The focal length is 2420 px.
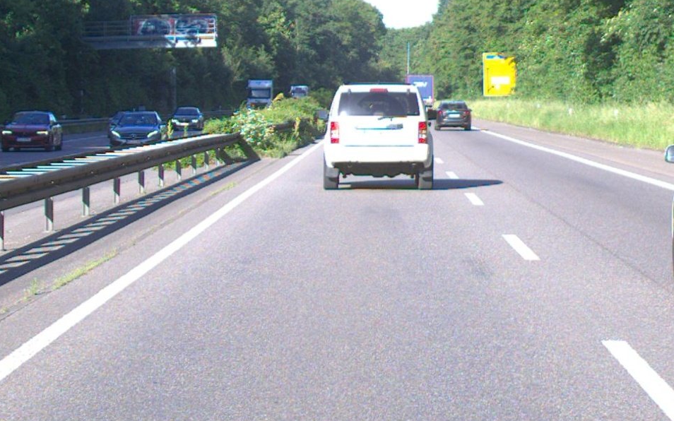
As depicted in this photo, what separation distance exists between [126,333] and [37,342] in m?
0.74

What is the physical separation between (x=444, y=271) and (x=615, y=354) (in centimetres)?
682

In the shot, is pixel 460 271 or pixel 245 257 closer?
pixel 460 271

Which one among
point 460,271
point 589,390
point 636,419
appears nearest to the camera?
point 636,419

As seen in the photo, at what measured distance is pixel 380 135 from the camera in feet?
126

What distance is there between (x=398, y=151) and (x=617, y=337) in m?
22.8

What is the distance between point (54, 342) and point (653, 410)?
466 cm

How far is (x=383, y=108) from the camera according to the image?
39.0m

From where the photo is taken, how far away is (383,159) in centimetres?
3860

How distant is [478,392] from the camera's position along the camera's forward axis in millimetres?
12781

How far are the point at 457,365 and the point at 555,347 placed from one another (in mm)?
1164

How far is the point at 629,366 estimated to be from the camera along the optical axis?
14.0m

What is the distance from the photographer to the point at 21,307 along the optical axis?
1786 centimetres

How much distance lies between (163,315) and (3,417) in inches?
211

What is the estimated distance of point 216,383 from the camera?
13.0m

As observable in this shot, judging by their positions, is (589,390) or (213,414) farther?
(589,390)

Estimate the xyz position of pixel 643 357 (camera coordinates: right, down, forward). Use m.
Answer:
(1.84, 0.87, 14.49)

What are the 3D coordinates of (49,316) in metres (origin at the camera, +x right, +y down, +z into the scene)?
(-1.99, 0.73, 16.87)

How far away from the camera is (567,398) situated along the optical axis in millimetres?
12594

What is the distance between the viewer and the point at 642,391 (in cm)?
1282

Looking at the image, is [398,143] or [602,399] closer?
[602,399]

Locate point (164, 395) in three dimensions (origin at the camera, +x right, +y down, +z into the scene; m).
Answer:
(-0.89, 0.95, 12.59)

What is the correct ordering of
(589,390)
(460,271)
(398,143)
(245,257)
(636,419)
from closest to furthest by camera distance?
1. (636,419)
2. (589,390)
3. (460,271)
4. (245,257)
5. (398,143)
